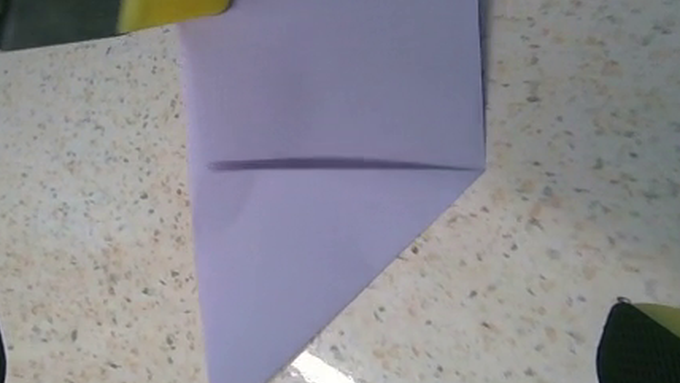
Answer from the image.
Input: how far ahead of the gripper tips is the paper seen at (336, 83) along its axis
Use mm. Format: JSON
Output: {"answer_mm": 124}
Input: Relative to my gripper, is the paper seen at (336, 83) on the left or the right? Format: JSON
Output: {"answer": "right"}
